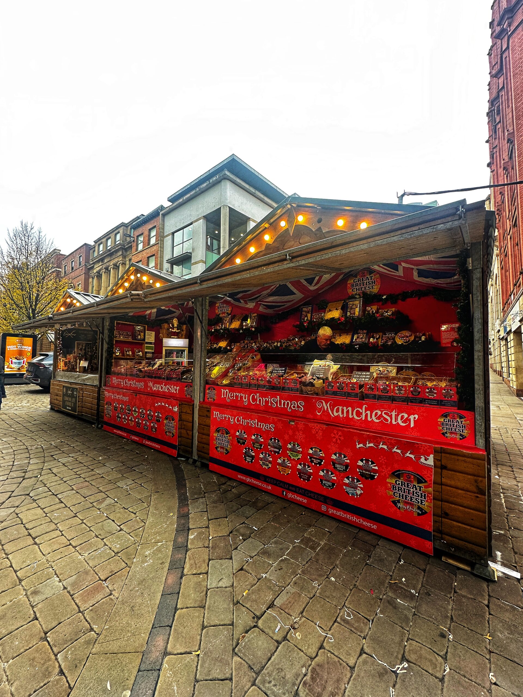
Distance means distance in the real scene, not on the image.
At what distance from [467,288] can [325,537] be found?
2.91m

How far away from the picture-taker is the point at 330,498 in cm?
322

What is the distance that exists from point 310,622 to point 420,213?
3245 millimetres

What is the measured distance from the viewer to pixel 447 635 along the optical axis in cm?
183

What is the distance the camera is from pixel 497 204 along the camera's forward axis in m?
20.8

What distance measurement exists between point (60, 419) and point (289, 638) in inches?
337

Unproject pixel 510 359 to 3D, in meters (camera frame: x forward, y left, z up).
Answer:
(15.05, -13.73, -0.59)

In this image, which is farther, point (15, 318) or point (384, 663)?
point (15, 318)

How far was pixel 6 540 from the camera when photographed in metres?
2.73

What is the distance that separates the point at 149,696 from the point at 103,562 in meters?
1.29

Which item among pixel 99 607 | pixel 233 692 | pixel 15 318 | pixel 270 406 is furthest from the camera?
pixel 15 318

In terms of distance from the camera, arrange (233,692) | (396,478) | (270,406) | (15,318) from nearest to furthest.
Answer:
(233,692) → (396,478) → (270,406) → (15,318)

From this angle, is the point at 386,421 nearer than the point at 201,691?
No

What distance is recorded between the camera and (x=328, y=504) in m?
3.22

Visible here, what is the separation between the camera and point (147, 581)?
2252mm

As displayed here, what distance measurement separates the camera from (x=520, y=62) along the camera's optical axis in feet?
41.5

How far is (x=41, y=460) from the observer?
475 centimetres

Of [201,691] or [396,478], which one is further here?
[396,478]

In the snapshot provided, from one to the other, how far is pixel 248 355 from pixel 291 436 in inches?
90.5

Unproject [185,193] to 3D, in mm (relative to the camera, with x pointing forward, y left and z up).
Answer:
(18625, 5173, 10577)

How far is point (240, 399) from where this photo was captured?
427cm

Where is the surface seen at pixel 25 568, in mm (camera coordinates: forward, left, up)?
(2365, 2046, -1905)

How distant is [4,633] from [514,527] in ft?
15.3
